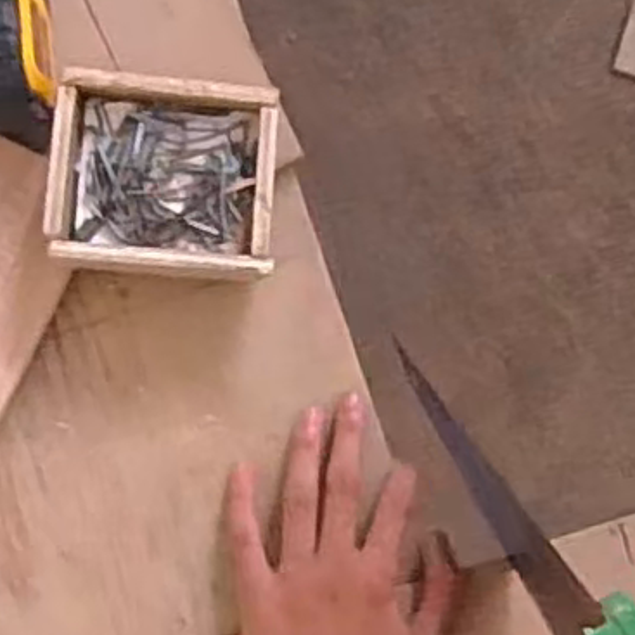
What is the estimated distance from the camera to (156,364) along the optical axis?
56.1 centimetres

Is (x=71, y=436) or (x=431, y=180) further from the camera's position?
(x=431, y=180)

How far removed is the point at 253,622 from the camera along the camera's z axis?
1.734 ft

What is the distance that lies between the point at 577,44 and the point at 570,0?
0.174 ft

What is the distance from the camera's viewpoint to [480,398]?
134.7 cm

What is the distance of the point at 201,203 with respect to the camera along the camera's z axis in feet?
1.766

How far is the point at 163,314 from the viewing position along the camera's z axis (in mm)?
563

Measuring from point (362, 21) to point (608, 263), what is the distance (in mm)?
432

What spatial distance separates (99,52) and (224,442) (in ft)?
0.713

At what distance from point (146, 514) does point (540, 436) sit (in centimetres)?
86.0

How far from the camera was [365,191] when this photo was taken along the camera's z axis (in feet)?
4.502

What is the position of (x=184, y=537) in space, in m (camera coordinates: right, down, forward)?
(-0.070, 0.115, 0.551)

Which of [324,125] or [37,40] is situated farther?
[324,125]

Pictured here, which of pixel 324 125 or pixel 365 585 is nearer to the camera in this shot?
pixel 365 585

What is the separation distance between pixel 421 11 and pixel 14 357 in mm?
926

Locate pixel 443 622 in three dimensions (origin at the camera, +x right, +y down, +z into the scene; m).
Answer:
(0.063, 0.153, 0.527)

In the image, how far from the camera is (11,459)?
1.819 ft

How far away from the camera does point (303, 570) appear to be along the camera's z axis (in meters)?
0.517

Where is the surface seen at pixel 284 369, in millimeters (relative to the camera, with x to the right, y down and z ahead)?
(-17, 28, 559)

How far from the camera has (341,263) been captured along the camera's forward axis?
138.5 centimetres

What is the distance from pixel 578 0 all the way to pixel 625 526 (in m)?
0.944
